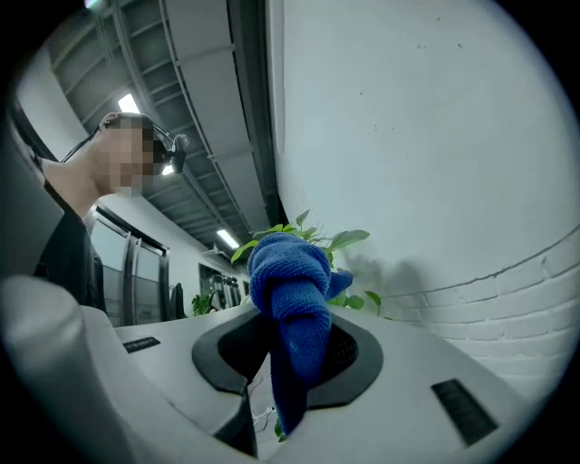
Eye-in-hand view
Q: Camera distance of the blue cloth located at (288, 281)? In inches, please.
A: 2.9 in
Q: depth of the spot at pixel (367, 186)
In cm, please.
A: 52.1 cm
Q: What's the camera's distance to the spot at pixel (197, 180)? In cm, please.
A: 214.3 cm
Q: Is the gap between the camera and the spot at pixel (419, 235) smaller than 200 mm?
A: no
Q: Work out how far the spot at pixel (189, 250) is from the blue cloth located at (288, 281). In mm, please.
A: 4098 mm
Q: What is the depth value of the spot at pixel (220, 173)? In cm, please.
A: 192.5 cm
